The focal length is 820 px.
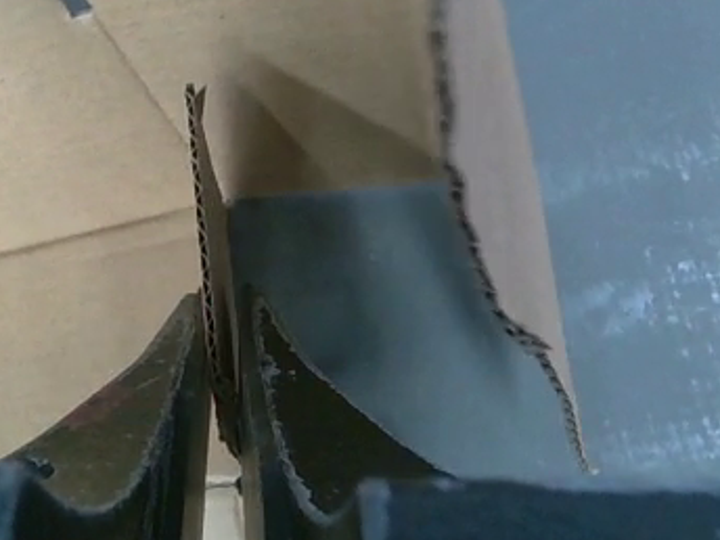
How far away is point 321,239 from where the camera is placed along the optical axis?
0.178 metres

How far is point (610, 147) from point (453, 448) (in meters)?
0.068

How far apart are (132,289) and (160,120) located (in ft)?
0.150

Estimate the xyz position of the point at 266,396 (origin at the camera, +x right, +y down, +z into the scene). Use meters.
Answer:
(-0.011, 0.015, 0.097)

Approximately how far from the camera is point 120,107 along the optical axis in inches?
5.82

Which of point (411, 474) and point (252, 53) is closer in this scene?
point (411, 474)

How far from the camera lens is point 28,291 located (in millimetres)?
187

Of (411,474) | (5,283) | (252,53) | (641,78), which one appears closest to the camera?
(411,474)

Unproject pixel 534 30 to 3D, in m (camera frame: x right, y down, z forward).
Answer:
(0.035, -0.049, 0.168)

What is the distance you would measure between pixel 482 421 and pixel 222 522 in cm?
6.0

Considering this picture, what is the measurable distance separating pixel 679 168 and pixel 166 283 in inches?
4.25

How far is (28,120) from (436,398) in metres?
0.099

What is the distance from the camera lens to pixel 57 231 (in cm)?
18.3

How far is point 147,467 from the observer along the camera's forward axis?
7.4 cm

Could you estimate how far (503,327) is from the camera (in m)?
0.172

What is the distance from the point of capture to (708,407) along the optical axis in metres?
0.167

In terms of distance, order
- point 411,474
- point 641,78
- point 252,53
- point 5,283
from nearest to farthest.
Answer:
point 411,474, point 252,53, point 641,78, point 5,283

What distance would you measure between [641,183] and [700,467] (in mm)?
55

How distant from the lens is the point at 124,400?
94 mm

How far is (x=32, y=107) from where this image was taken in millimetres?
144

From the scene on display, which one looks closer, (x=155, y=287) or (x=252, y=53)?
(x=252, y=53)

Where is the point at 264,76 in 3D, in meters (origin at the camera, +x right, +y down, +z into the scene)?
(-0.017, -0.034, 0.140)

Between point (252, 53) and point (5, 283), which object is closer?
point (252, 53)
